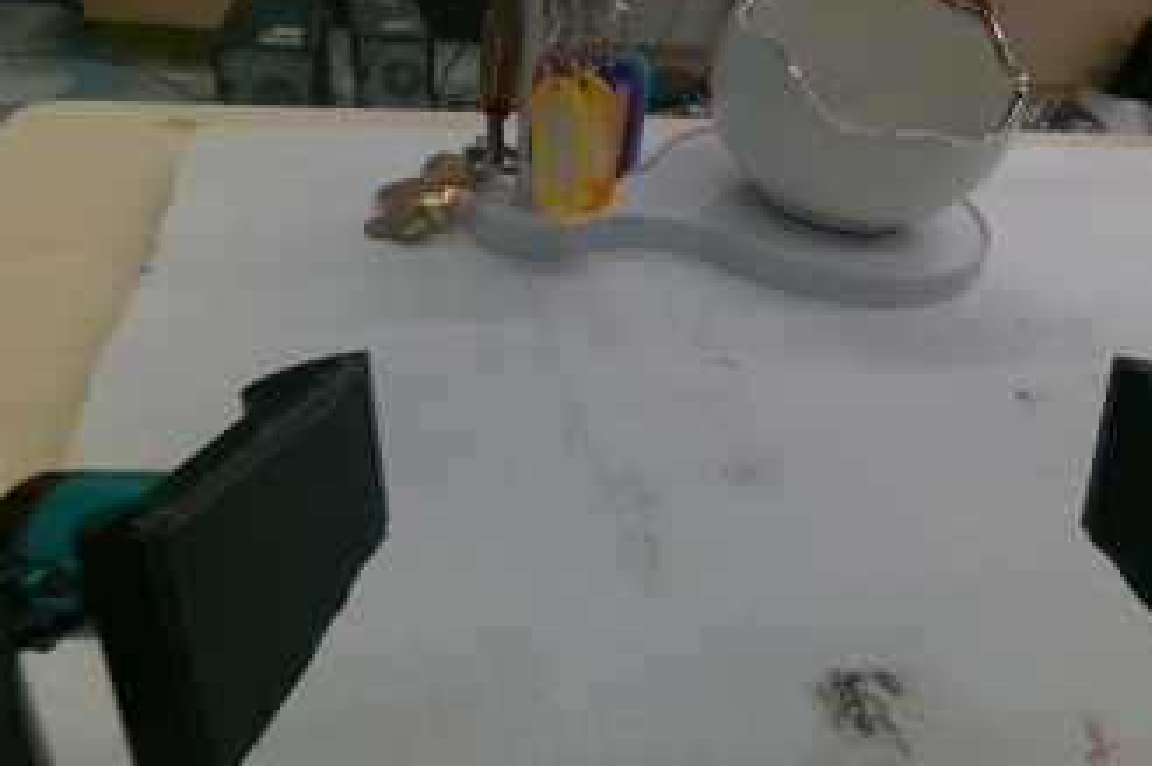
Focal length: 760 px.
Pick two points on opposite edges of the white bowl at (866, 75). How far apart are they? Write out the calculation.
Physical span: about 12.5 cm
Edges: (741, 0), (975, 184)
Span in the image = sqrt((975 - 741)^2 + (184 - 0)^2) = 298 px
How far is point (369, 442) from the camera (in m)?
0.090
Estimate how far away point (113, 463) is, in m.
0.194
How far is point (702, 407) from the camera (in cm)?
24.8
